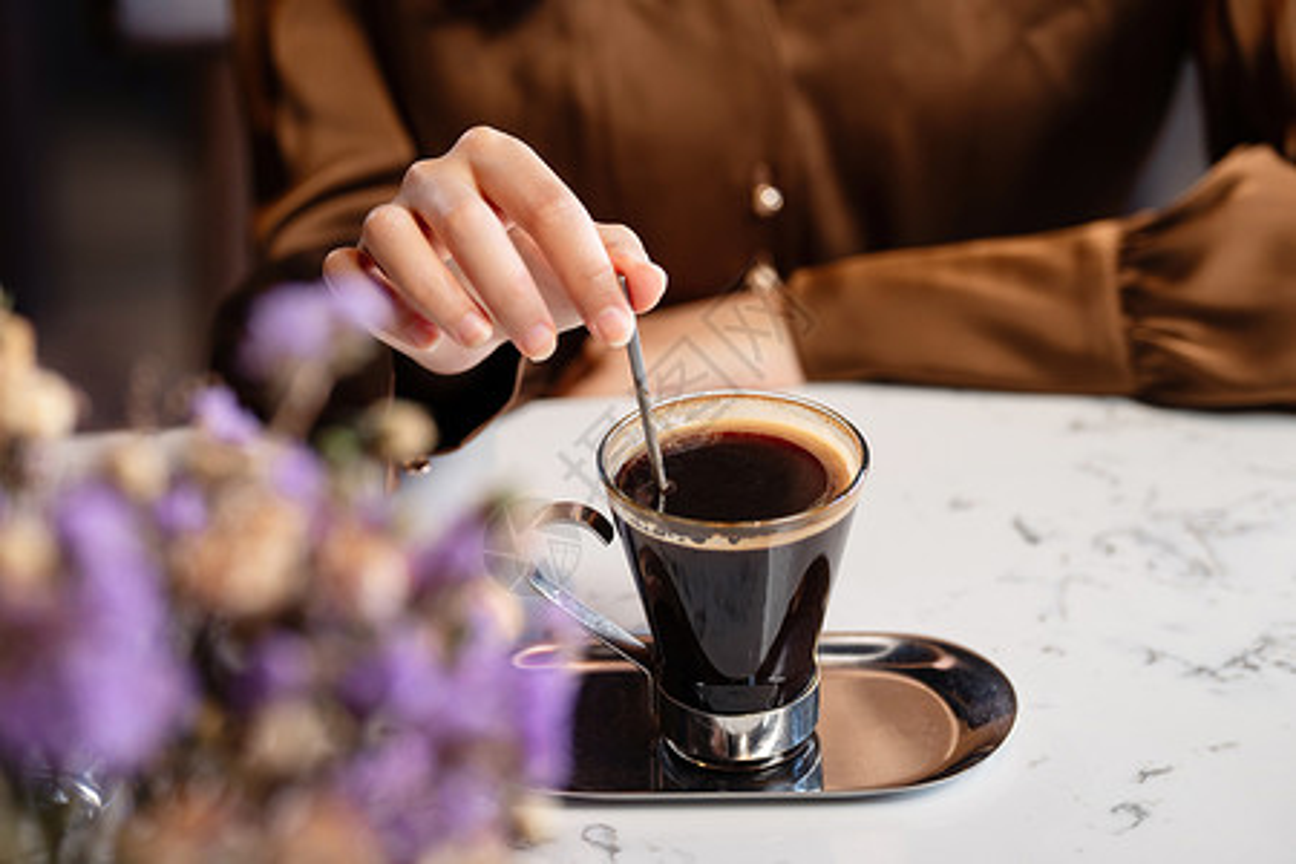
**Question:** I'd like the distance from the camera to the spot at pixel column 1202, row 407.
(A) 33 cm
(B) 53 cm
(C) 85 cm
**Answer:** C

**Question:** i need the depth for the glass coffee cup at column 727, row 563
(A) 95 cm
(B) 63 cm
**Answer:** B

**Question:** what is distance of the metal stirring stick at column 646, row 413 to the camera
(A) 15 cm
(B) 65 cm
(C) 134 cm
(D) 31 cm
**Answer:** B

**Question:** Where along the depth axis is the stainless steel tray at column 848, row 750, counting from the camera?
(A) 34 cm
(B) 68 cm
(C) 137 cm
**Answer:** B

**Question:** depth of the spot at pixel column 372, row 678
(A) 83 cm
(B) 59 cm
(C) 42 cm
**Answer:** C

**Question:** Compute the norm of the vector from the stainless steel tray at column 848, row 750 to the glass coffee cup at column 727, row 563.
(A) 9 cm
(B) 3 cm
(C) 5 cm
(D) 1 cm
**Answer:** A

**Question:** Tell me the distance between the spot at pixel column 1202, row 407 and the metal stirring stick at column 646, row 413.
(A) 31 cm
(B) 17 cm
**Answer:** A

